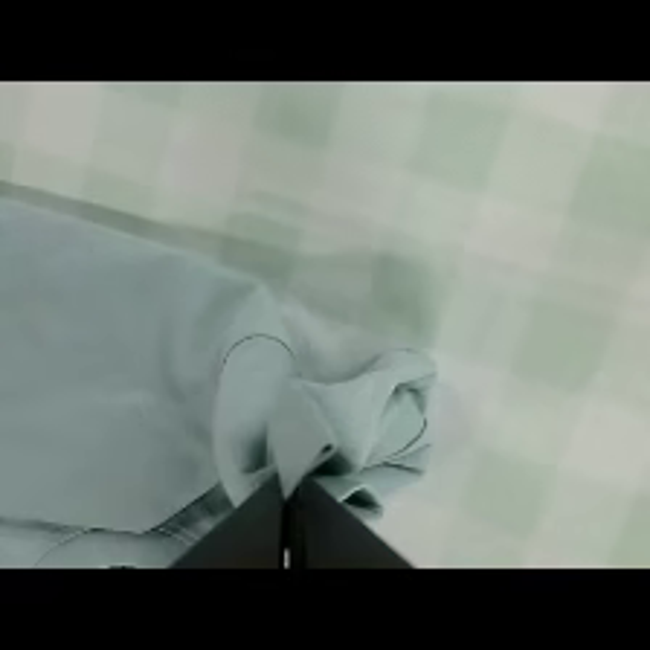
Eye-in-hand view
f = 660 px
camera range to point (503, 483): 345 millimeters
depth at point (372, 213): 331 millimeters
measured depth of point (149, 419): 336 millimeters
